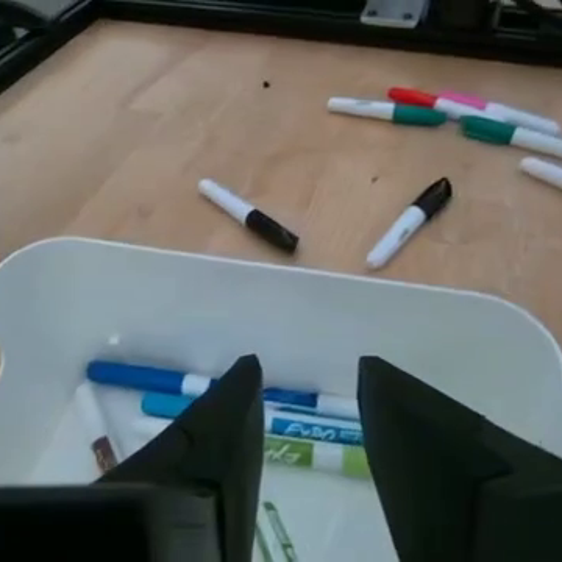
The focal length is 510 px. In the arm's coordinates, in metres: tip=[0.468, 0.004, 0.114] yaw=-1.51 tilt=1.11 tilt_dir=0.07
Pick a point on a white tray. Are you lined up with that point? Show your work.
White tray: pixel (302, 320)
Spot straight below the gripper: (290, 540)
Gap right in the image ≈ 0.006 m
Gap up in the image ≈ 0.063 m
Image right, in the arm's axes = (cos(yaw), sin(yaw)) = (cos(-1.51), sin(-1.51)) = (0.061, -0.998)
Image up, in the arm's axes = (-sin(yaw), cos(yaw)) = (0.998, 0.061)
Move = gap right * image right + gap up * image up = 0.006 * (0.061, -0.998) + 0.063 * (0.998, 0.061) = (0.063, -0.002) m
Target = tip + move = (0.468, 0.004) + (0.063, -0.002) = (0.531, 0.002) m
Length of the move = sqrt(0.063^2 + (-0.002)^2) = 0.063 m
Lined up (within 0.02 m)? 0.063 >= 0.02, so no
